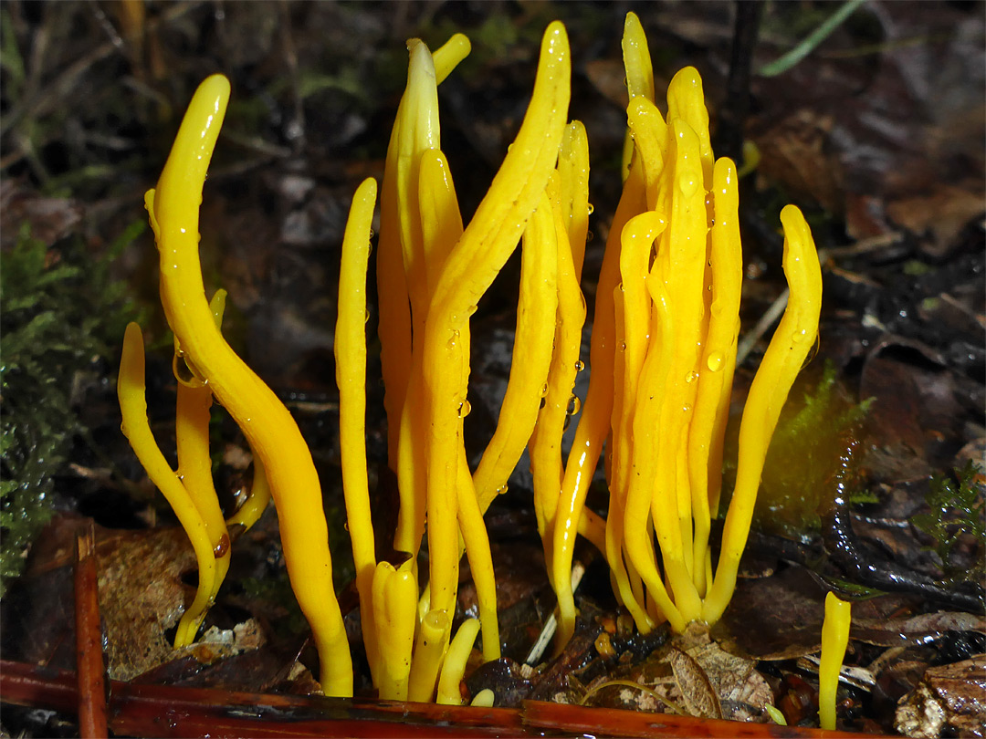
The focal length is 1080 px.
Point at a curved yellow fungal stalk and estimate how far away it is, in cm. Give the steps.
Position in the image: (239, 380)
Endpoints: (200, 85), (343, 691)
Size in pixels = sqrt((343 - 200)^2 + (691 - 85)^2) = 623 px
Actual size: about 5.2 cm
Distance = focal length * actual size / size in pixels = 1080 * 5.2 / 623 = 9.0 cm
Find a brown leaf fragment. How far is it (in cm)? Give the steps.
Position in the image: (142, 595)
Endpoints: (131, 678), (152, 530)
Size in pixels = sqrt((152 - 131)^2 + (678 - 530)^2) = 149 px
Actual size: about 1.6 cm
Distance = focal length * actual size / size in pixels = 1080 * 1.6 / 149 = 11.6 cm
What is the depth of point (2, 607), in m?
0.114
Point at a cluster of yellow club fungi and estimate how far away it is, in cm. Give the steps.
Position in the image: (430, 373)
Endpoints: (183, 521), (804, 225)
Size in pixels = sqrt((804 - 183)^2 + (521 - 225)^2) = 688 px
Actual size: about 6.2 cm
Distance = focal length * actual size / size in pixels = 1080 * 6.2 / 688 = 9.7 cm
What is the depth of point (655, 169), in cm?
9.6
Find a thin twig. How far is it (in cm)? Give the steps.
Position in the image: (552, 620)
Endpoints: (529, 664), (582, 564)
Size in pixels = sqrt((582 - 529)^2 + (664 - 564)^2) = 113 px
Actual size: about 1.2 cm
Distance = focal length * actual size / size in pixels = 1080 * 1.2 / 113 = 11.5 cm
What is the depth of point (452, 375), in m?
0.093
